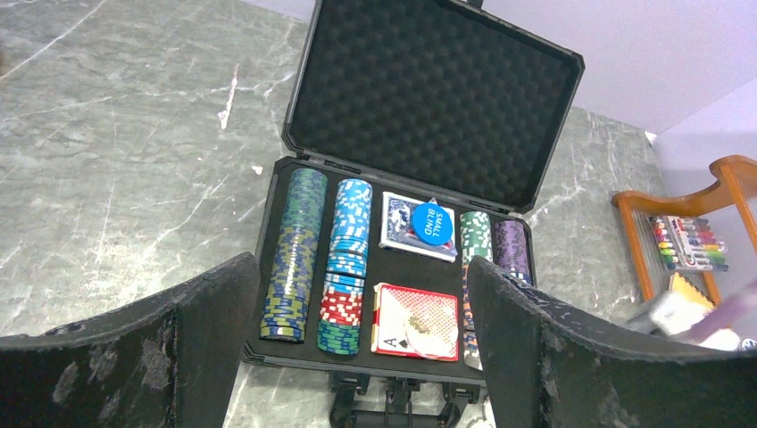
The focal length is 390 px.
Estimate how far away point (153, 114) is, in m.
0.43
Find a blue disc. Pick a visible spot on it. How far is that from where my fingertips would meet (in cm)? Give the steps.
Where the fingertips would meet: pixel (361, 261), depth ~ 14.9 cm
Blue disc: pixel (432, 222), depth ~ 42.2 cm
Ahead = object depth - fingertip depth = 42.2 - 14.9 = 27.3 cm
Right of the fingertips ~ 6.6 cm
Down from the fingertips ~ -1.1 cm
Total distance = sqrt(ahead**2 + right**2 + down**2) = sqrt(27.3**2 + 6.6**2 + (-1.1)**2) = 28.1 cm
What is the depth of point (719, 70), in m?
0.69
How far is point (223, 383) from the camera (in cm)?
11.5
